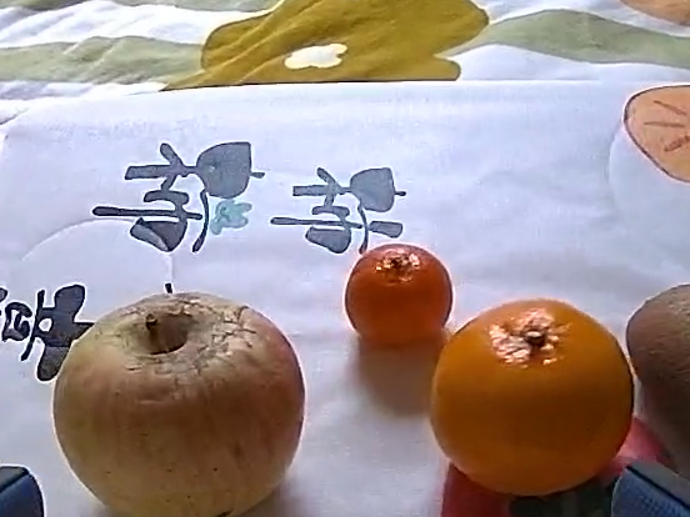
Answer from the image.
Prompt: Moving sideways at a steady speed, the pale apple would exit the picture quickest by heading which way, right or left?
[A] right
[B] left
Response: [B] left

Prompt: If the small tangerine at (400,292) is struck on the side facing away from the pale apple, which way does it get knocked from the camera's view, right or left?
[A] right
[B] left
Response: [B] left

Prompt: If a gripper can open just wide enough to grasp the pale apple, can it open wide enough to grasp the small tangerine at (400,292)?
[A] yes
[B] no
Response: [A] yes

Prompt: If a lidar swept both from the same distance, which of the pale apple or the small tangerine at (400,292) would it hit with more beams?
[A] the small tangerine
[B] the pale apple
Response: [B] the pale apple

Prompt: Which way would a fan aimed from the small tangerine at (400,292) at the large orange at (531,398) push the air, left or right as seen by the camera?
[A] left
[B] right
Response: [B] right

